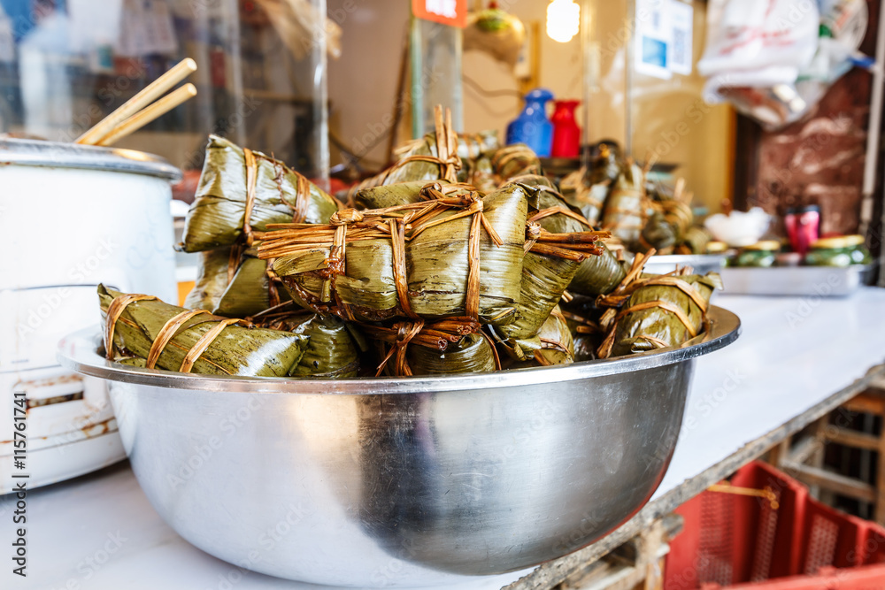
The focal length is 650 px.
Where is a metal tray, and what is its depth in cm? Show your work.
Position in the image: (795, 280)
Edges: (722, 282), (865, 277)
Apparent span = √((865 − 722)² + (282 − 277)²) = 143 px
Real span ≈ 24.0 cm
Distance = focal length × real span ÷ apparent span = 650 × 24.0 ÷ 143 = 109.1 cm
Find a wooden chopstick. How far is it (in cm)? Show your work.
Position in the image: (139, 102)
Edges: (75, 142), (194, 61)
Apparent span = √((194 − 75)² + (142 − 61)²) = 144 px
Real span ≈ 9.5 cm
Distance = focal length × real span ÷ apparent span = 650 × 9.5 ÷ 144 = 42.9 cm
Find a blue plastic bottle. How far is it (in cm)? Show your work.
Position in the image: (534, 124)
Edges: (531, 148), (537, 88)
Apparent span = √((537 − 531)² + (148 − 88)²) = 60 px
Real span ≈ 11.1 cm
Distance = focal length × real span ÷ apparent span = 650 × 11.1 ÷ 60 = 120.2 cm
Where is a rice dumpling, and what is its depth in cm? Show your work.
Position in the image: (418, 258)
Edges: (274, 269), (593, 245)
Apparent span = √((593 − 274)² + (269 − 245)²) = 320 px
Real span ≈ 15.5 cm
Distance = focal length × real span ÷ apparent span = 650 × 15.5 ÷ 320 = 31.5 cm
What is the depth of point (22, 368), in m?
0.39
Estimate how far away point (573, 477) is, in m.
0.32
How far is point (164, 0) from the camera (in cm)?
117.9
